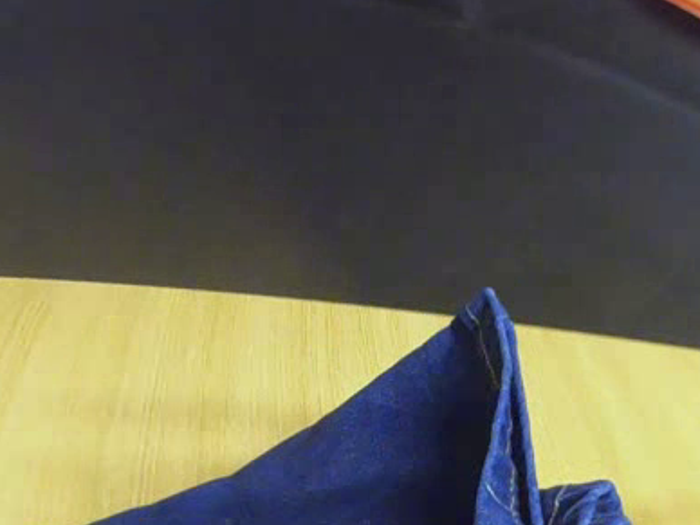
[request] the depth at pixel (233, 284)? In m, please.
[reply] 0.551m, roughly.
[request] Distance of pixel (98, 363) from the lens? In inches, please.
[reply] Depth: 18.7in.
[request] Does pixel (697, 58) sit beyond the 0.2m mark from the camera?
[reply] yes
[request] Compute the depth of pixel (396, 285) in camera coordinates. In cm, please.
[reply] About 54.9cm from the camera.
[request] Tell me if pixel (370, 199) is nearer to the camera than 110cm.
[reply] yes
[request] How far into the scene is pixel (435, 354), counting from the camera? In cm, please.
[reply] 19.4cm.
